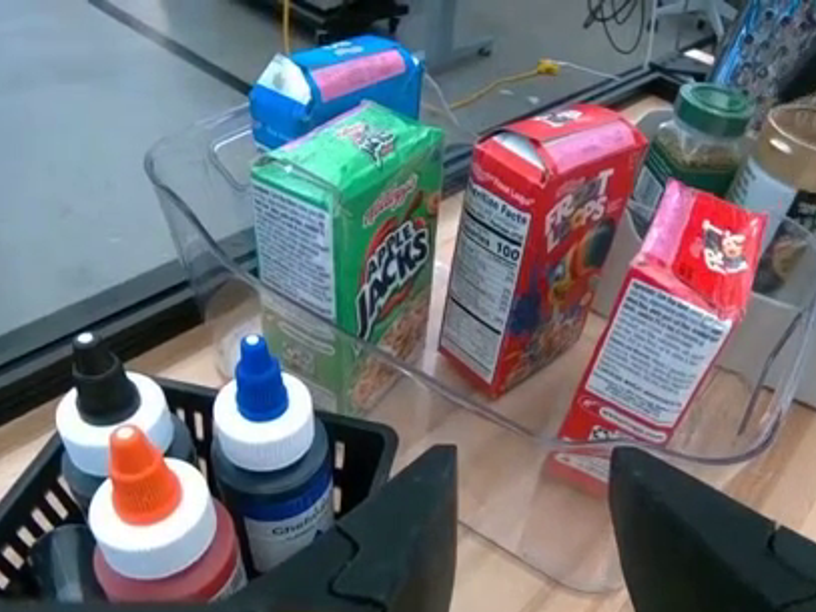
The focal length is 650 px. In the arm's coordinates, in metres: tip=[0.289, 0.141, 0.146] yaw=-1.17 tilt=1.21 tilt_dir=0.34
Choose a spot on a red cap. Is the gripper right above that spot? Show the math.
Red cap: pixel (145, 482)
Spot straight below the gripper: below the image
Error right in the image ~ -0.081 m
Error up in the image ~ 0.024 m
Image right, in the arm's axes = (cos(yaw), sin(yaw)) = (cos(-1.17), sin(-1.17)) = (0.390, -0.921)
Image up, in the arm's axes = (-sin(yaw), cos(yaw)) = (0.921, 0.390)
Move = error right * image right + error up * image up = -0.081 * (0.390, -0.921) + 0.024 * (0.921, 0.390) = (-0.009, 0.084) m
Goal = tip + move = (0.289, 0.141) + (-0.009, 0.084) = (0.280, 0.225) m
Distance to move = sqrt((-0.009)**2 + 0.084**2) = 0.084 m
Lined up (within 0.02 m)? 0.084 >= 0.02, so no
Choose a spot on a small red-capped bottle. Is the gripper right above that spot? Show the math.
Small red-capped bottle: pixel (167, 552)
Spot straight below the gripper: below the image
Error right in the image ~ -0.076 m
Error up in the image ~ 0.017 m
Image right, in the arm's axes = (cos(yaw), sin(yaw)) = (cos(-1.17), sin(-1.17)) = (0.390, -0.921)
Image up, in the arm's axes = (-sin(yaw), cos(yaw)) = (0.921, 0.390)
Move = error right * image right + error up * image up = -0.076 * (0.390, -0.921) + 0.017 * (0.921, 0.390) = (-0.014, 0.077) m
Goal = tip + move = (0.289, 0.141) + (-0.014, 0.077) = (0.275, 0.218) m
Distance to move = sqrt((-0.014)**2 + 0.077**2) = 0.078 m
Lined up (within 0.02 m)? 0.078 >= 0.02, so no
